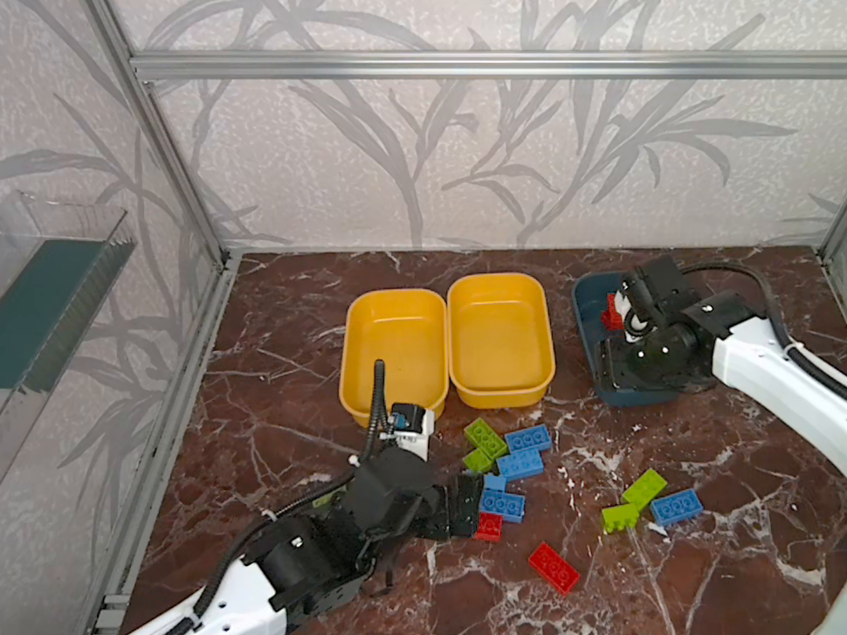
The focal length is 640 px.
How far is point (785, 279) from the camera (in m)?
1.195
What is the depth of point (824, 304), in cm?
116.0
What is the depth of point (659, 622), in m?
0.817
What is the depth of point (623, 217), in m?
1.217
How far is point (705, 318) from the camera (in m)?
0.626
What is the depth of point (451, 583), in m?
0.848
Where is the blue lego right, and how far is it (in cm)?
(675, 507), 89.4 cm
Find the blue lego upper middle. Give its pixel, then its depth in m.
(518, 463), 0.939 m
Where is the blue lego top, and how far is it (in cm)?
(530, 438), 95.6 cm
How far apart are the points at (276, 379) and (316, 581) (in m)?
0.577
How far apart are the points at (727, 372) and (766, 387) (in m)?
0.043
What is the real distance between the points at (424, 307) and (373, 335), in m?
0.109
